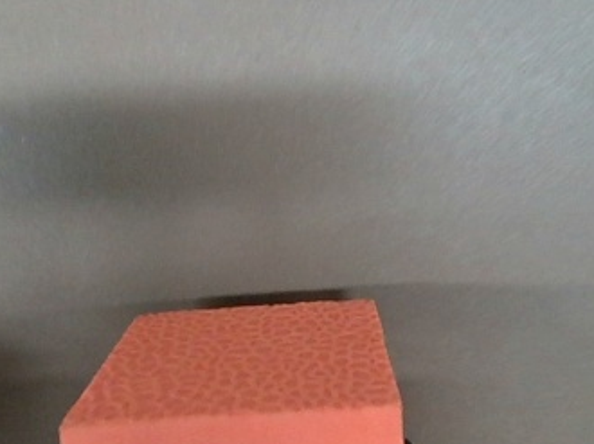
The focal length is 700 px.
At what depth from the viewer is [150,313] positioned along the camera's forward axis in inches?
7.65

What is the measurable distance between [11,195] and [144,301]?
4.7 cm

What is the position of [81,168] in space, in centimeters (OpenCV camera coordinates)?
(-5.8, -1.5, 18.9)

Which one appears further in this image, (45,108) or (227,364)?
(45,108)

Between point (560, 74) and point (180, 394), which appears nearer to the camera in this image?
point (180, 394)

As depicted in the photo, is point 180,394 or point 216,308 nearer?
point 180,394

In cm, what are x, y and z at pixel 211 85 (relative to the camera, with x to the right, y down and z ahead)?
(-2.3, -3.6, 18.4)

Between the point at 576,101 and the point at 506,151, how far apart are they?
2.2 centimetres

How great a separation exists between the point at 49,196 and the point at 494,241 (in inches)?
4.79

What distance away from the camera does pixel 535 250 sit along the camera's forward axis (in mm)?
188

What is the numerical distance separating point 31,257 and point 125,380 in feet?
0.23

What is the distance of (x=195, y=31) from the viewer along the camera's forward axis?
0.599ft

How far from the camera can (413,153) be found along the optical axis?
186 millimetres

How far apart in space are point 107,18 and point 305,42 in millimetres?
53

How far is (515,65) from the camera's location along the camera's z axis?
18.1 centimetres

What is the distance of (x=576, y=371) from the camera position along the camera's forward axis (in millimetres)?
193

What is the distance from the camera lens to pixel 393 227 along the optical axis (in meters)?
0.19

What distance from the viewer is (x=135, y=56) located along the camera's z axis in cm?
18.4

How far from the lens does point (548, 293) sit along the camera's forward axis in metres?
0.19

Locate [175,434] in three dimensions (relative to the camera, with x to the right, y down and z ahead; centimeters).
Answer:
(-2.1, 3.7, 12.0)

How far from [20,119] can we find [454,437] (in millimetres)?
149
